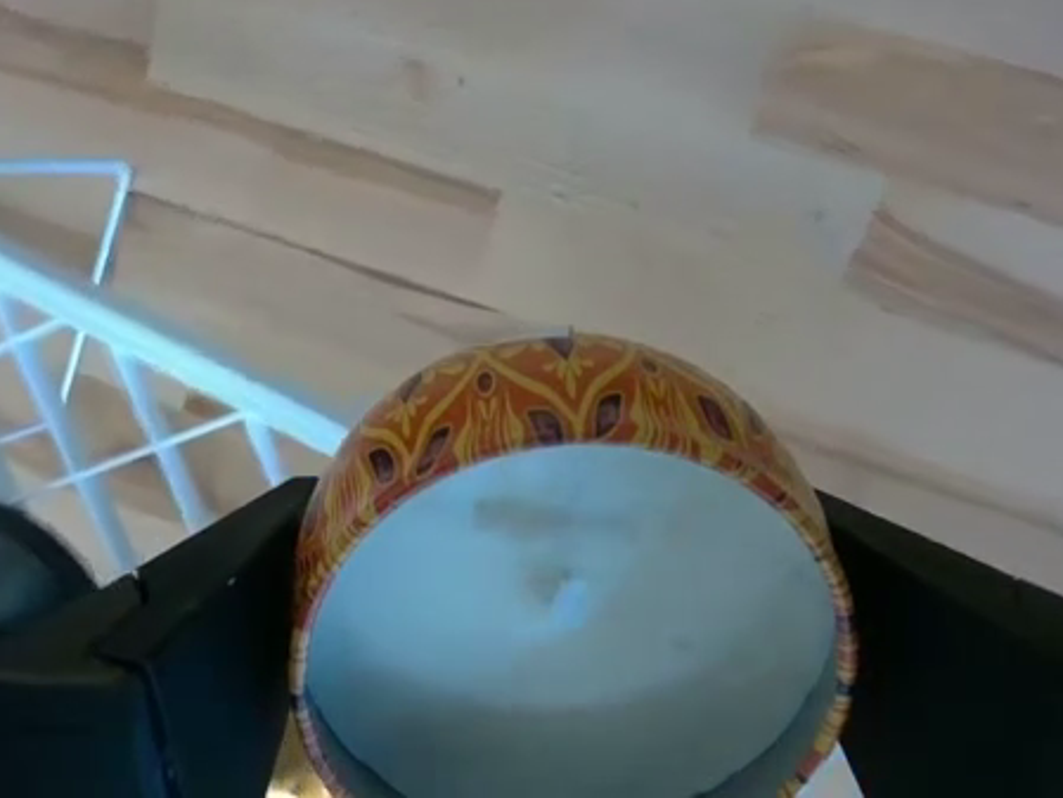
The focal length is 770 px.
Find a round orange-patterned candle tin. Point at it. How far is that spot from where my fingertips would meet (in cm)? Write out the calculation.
Where the fingertips would meet: pixel (551, 513), depth ≈ 11.0 cm
Round orange-patterned candle tin: pixel (576, 607), depth ≈ 8.6 cm
Ahead = object depth − fingertip depth = 8.6 − 11.0 = -2.4 cm
Right of the fingertips ≈ 0.1 cm
Down from the fingertips ≈ 0.7 cm
Total distance = √(ahead² + right² + down²) = √((-2.4)² + 0.1² + 0.7²) = 2.5 cm
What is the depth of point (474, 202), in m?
0.29
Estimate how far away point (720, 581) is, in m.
0.09
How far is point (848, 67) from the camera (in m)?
0.26
